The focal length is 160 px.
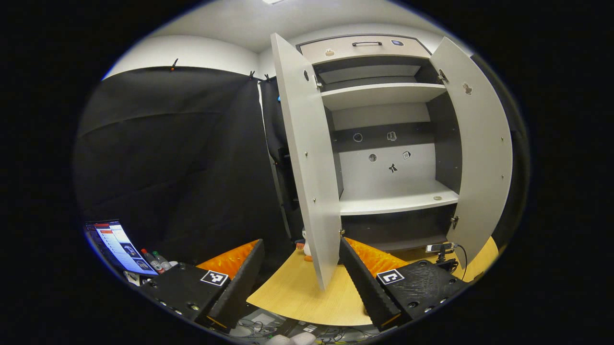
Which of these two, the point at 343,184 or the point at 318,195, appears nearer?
the point at 318,195

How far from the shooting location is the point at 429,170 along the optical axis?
0.554 meters

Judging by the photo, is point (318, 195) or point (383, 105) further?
point (383, 105)

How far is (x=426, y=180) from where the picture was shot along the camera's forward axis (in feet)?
1.863

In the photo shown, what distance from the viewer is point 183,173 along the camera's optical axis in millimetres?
599

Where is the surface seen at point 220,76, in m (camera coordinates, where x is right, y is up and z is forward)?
(-0.563, 0.725, 0.682)

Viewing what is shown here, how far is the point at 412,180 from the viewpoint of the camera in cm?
59.3

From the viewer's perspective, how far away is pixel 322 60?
0.375 meters

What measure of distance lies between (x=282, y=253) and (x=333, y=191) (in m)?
1.078

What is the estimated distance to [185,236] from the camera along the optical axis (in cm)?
57.2

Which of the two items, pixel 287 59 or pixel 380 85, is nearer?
pixel 287 59

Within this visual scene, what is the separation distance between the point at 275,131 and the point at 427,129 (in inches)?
37.64

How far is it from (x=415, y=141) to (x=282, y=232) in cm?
116.5

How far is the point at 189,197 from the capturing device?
623mm

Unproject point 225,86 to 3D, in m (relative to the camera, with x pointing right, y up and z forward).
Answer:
(-0.527, 0.656, 0.735)

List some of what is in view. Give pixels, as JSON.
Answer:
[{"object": "square black-and-white marker", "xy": [214, 277]}]

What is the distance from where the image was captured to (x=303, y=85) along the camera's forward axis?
0.900ft

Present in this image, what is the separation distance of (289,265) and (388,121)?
874 millimetres
